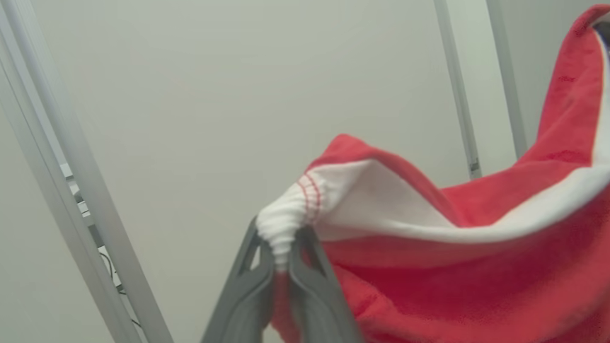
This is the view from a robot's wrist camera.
* **range delta the surface at (422, 54) minus the surface at (134, 153):** 273 mm
* **the surface at (22, 114) depth:** 451 mm
* **Euclidean the surface at (299, 129)–the surface at (194, 234):** 279 mm
* **the surface at (147, 136) camera range:** 559 mm
* **which nearer the surface at (299, 129) or the surface at (194, 234):** The surface at (194, 234)
* **camera range to the surface at (204, 71):** 628 mm
* **real distance the surface at (22, 114) to the surface at (134, 153):** 155 mm
